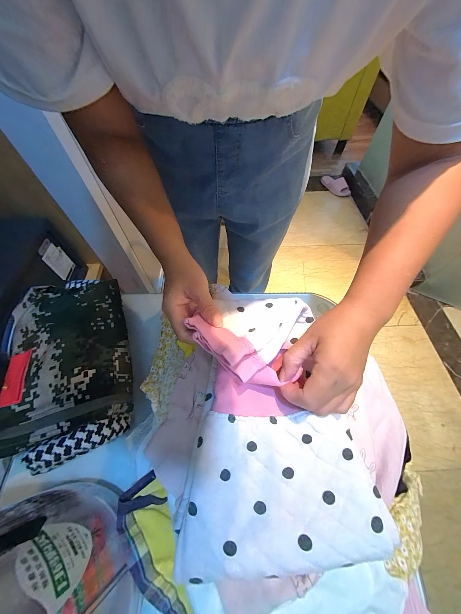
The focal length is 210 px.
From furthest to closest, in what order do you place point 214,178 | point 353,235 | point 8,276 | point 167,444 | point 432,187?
point 353,235 > point 8,276 > point 214,178 > point 167,444 > point 432,187

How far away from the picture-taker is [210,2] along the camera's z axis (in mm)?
147

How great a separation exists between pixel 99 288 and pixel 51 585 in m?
0.350

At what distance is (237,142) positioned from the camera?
0.316 m

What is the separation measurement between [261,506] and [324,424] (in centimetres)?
9.5

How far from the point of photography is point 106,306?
371 millimetres

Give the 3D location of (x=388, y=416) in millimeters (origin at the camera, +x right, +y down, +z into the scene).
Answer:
(235, 163, 318)

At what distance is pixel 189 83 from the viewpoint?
0.192 meters

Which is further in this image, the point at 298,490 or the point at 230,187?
the point at 230,187

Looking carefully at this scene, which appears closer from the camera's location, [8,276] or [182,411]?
[182,411]

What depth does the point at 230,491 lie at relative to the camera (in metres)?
0.193

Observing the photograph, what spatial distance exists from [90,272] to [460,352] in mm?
1588

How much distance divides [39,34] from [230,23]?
0.479 ft

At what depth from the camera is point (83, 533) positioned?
0.644ft

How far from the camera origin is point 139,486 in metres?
0.251

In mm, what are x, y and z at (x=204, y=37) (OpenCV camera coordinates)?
(-20, -201, 159)

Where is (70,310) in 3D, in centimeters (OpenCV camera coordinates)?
(-27.1, 0.6, 36.2)

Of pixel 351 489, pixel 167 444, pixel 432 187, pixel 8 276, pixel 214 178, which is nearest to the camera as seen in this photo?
pixel 351 489

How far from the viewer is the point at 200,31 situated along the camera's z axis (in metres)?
0.157

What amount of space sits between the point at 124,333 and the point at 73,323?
78 millimetres

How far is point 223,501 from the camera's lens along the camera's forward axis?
188mm

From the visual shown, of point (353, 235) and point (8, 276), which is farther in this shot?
point (353, 235)

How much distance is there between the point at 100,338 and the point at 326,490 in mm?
342
